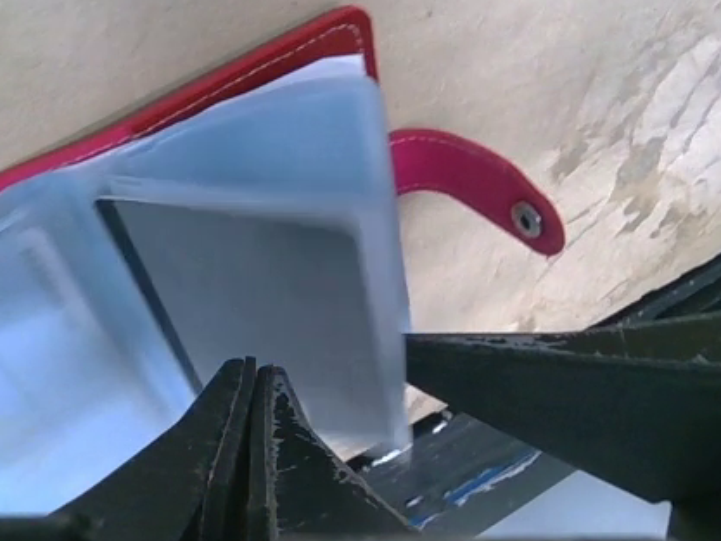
### which one closer to camera, the spot at (341, 177) or the spot at (460, 73)?
That would be the spot at (341, 177).

### Say which is nearer to the lens: the spot at (49, 388) or the spot at (714, 343).
The spot at (714, 343) is the nearer one.

### Nearer to camera: the spot at (595, 403), or the spot at (120, 403)?
It looks like the spot at (595, 403) is nearer.

